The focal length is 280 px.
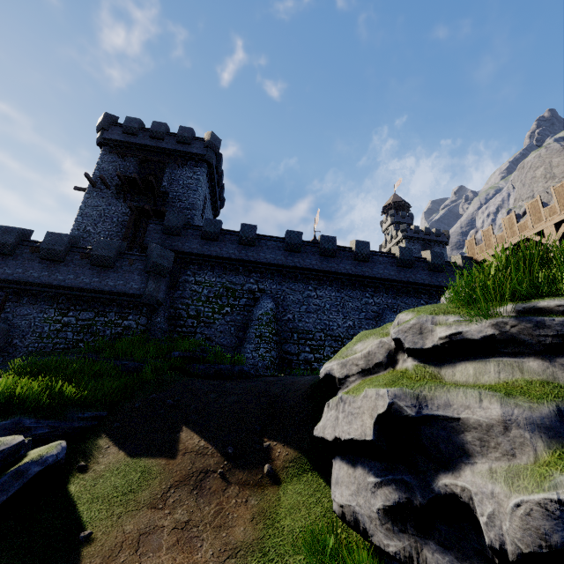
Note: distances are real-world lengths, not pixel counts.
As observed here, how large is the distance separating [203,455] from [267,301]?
1356cm

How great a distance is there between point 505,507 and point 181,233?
23190 mm

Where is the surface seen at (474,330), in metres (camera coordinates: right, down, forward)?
(3.29, 0.82, 4.82)

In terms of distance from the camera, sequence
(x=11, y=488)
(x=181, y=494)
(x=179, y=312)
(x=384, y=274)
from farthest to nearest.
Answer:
(x=384, y=274) → (x=179, y=312) → (x=181, y=494) → (x=11, y=488)

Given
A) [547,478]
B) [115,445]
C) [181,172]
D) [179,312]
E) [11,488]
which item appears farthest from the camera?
[181,172]

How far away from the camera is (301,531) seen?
6.63 metres

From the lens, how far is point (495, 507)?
341 cm

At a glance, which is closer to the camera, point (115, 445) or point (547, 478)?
point (547, 478)

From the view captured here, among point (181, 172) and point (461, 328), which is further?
point (181, 172)

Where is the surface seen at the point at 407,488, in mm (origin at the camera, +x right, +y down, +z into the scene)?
(1980, 3258, 4445)

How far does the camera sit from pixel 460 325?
5.02 meters

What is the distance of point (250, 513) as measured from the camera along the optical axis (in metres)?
7.13

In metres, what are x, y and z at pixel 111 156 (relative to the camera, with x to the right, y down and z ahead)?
(-16.25, -11.97, 26.88)

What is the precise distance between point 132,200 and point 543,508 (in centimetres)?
2949

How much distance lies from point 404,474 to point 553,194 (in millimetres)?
23959

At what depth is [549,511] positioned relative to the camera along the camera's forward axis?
3.03 meters

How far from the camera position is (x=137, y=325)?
18062 mm

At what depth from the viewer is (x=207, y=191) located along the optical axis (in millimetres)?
30516

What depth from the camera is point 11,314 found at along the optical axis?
17.1 meters

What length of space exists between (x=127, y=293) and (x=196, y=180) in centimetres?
1429

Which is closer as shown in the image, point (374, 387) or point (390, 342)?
point (374, 387)

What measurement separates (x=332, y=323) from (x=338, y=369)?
52.5ft

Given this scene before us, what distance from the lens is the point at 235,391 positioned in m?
12.6
